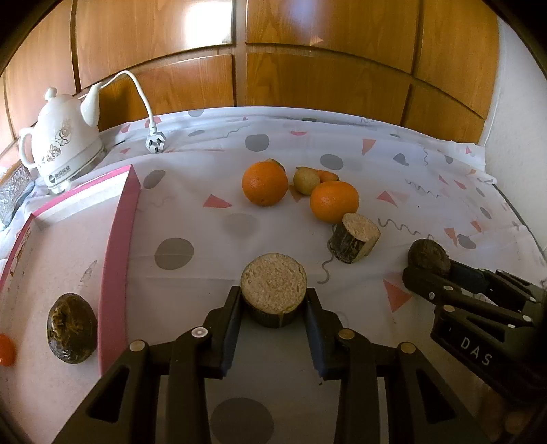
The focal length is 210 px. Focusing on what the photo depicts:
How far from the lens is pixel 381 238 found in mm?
167

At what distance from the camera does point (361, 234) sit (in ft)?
0.445

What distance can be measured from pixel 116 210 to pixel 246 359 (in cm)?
13.6

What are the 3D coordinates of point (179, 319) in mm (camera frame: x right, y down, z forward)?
(-54, 48, 108)

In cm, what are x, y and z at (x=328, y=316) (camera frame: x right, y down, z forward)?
(2.6, 3.6, 8.8)

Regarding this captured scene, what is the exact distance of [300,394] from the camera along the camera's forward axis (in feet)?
0.274

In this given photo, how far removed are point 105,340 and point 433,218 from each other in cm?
30.8

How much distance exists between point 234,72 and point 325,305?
41.1cm

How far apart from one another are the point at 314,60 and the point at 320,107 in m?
0.105

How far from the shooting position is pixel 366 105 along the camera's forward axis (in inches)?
13.97

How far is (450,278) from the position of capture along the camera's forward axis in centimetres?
12.1

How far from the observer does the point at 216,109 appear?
1.060 feet

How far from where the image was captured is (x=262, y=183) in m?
0.165

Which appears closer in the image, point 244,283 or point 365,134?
point 244,283

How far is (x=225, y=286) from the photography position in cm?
12.7

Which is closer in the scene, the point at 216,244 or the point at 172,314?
the point at 172,314

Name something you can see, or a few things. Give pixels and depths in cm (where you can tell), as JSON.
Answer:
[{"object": "dark round fruit", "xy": [71, 333]}, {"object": "pink-rimmed tray", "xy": [120, 253], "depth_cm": 11.8}, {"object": "table", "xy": [212, 239], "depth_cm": 15.2}]

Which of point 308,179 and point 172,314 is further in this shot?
point 308,179
